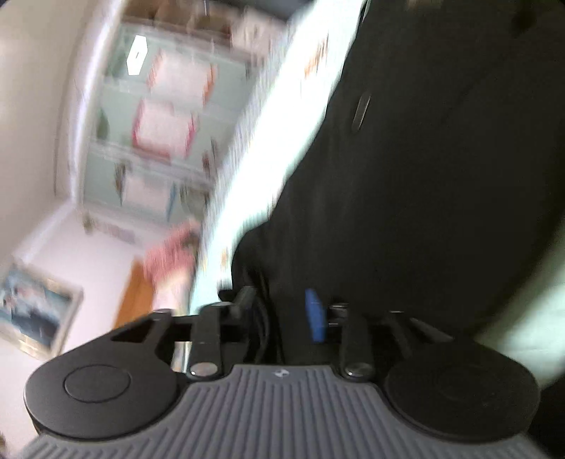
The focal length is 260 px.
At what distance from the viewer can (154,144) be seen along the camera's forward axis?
2.306 meters

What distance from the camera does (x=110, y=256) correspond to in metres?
2.212

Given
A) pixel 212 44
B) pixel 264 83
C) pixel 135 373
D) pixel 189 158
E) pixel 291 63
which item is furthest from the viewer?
pixel 189 158

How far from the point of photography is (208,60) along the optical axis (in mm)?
1945

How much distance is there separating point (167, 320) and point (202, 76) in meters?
2.532

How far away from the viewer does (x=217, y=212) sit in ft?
3.865

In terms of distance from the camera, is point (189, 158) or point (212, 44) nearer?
point (212, 44)

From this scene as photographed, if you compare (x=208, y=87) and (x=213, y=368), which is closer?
(x=213, y=368)

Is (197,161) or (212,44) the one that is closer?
(212,44)

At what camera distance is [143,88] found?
6.440ft

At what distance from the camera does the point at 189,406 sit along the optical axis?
0.143 ft

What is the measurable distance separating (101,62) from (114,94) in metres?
0.397

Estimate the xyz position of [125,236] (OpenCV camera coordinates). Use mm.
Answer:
(-1745, 32, 2529)

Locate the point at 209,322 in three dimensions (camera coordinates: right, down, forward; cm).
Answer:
(-2.4, 2.8, 7.8)

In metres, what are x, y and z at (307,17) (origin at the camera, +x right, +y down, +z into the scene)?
(0.067, -0.636, 0.584)

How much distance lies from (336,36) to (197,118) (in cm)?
225.0

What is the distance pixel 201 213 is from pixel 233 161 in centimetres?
178.4

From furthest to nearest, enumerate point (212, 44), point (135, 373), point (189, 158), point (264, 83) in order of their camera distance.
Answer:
point (189, 158) > point (212, 44) > point (264, 83) > point (135, 373)

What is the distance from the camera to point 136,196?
259.1cm

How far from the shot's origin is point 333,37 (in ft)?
1.133

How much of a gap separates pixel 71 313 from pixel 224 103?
2271mm

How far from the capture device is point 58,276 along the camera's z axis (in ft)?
5.545

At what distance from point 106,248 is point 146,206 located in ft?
2.241
